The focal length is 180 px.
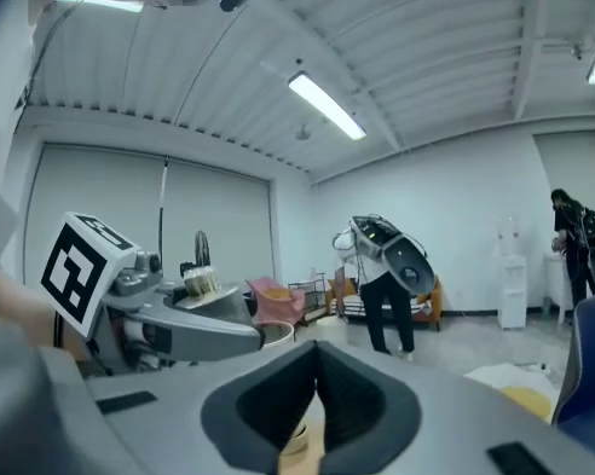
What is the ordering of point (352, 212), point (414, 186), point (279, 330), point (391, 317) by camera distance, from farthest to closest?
point (352, 212)
point (414, 186)
point (391, 317)
point (279, 330)

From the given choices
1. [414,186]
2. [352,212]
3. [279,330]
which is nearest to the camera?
[279,330]

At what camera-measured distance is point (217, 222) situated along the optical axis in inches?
105.38

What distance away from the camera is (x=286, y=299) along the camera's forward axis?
2255 mm

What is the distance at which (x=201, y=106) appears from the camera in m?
1.85

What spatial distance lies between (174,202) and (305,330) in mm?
2582

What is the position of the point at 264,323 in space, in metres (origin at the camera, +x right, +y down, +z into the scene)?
(-0.359, 0.882, 1.770)

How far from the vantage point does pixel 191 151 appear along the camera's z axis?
2.26 meters

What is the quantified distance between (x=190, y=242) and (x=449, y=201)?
3.73m

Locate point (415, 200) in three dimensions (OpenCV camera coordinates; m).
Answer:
(1.822, -0.617, 2.483)

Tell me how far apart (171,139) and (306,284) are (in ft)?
9.96

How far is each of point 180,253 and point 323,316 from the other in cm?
246.5

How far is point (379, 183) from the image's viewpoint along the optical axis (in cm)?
291.5

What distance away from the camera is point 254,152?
2951mm

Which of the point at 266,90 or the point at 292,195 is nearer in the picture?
the point at 266,90

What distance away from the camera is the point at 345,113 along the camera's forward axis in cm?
168.3

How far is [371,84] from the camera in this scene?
161.0cm

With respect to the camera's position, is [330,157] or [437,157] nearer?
[437,157]

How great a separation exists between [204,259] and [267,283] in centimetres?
121.8

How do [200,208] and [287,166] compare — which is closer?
[200,208]

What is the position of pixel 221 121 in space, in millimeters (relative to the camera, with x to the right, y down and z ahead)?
(-1024, -1537, 2171)

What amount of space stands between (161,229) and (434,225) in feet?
12.44

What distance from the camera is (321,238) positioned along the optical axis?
3.67m
